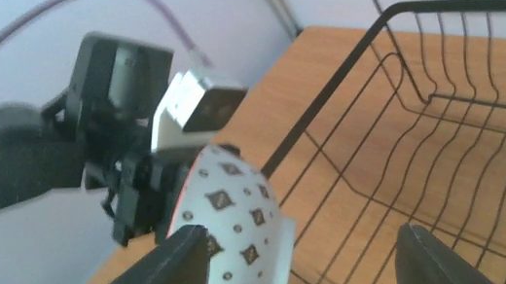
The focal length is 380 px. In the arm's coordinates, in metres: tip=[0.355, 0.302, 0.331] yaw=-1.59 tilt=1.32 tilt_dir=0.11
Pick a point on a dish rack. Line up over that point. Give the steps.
Dish rack: at (464, 125)
Where the gripper would land: below the picture
Offset right in the picture ≈ 0.069 m
Offset up in the picture ≈ 0.293 m
Picture right, in the arm's axes = (cos(yaw), sin(yaw)) = (cos(-1.59), sin(-1.59)) = (-0.019, -1.000)
Picture up, in the arm's axes = (-sin(yaw), cos(yaw)) = (1.000, -0.019)
Move = offset right × picture right + offset up × picture up = 0.069 × (-0.019, -1.000) + 0.293 × (1.000, -0.019) = (0.292, -0.075) m
New position = tip + move = (0.355, 0.302) + (0.292, -0.075) = (0.647, 0.227) m
Length of the move = √(0.292² + (-0.075)²) = 0.301 m
Lined up before moving (within 0.02 m)? 0.301 ≥ 0.02, so no
